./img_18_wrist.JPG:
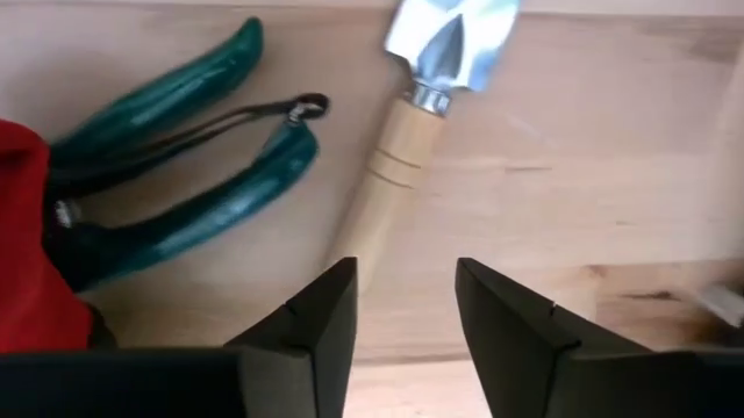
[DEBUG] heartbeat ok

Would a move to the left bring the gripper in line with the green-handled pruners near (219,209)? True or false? True
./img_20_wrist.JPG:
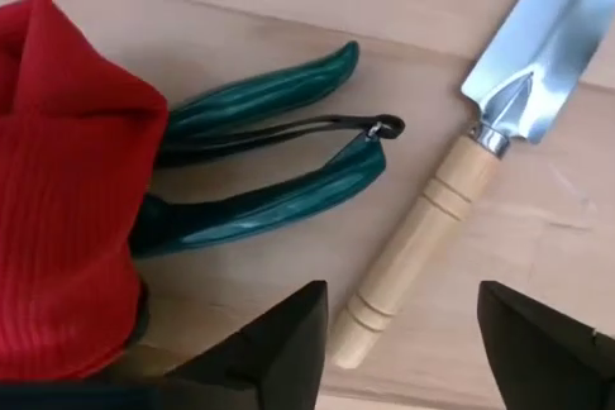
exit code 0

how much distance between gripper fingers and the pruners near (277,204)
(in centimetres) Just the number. 5.0
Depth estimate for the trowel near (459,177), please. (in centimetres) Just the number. 13.7
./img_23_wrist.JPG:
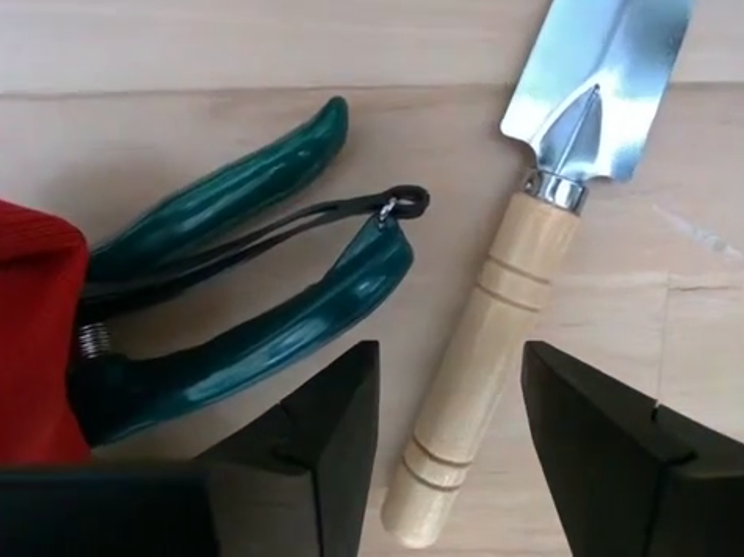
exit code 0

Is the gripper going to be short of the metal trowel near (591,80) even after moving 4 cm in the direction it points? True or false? False
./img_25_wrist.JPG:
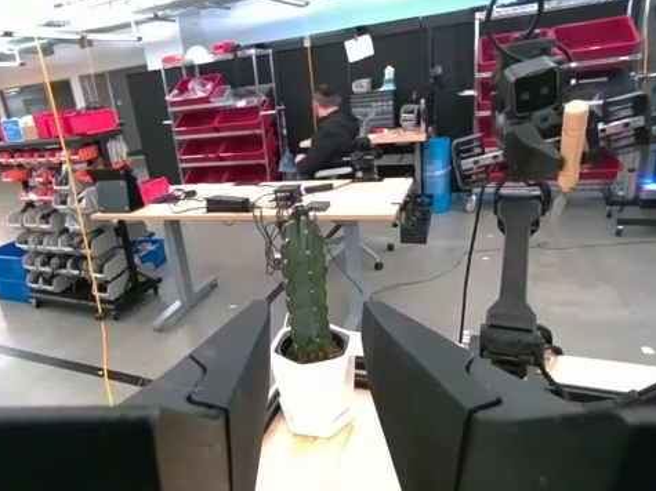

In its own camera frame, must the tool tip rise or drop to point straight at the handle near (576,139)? up
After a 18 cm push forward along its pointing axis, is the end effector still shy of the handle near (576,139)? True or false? True
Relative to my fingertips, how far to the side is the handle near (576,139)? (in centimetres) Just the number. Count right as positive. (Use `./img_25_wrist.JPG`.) +24.3
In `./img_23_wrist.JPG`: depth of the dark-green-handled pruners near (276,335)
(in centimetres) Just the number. 11.1
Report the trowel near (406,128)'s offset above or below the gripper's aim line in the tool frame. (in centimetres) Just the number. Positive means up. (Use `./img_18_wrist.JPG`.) +4.0
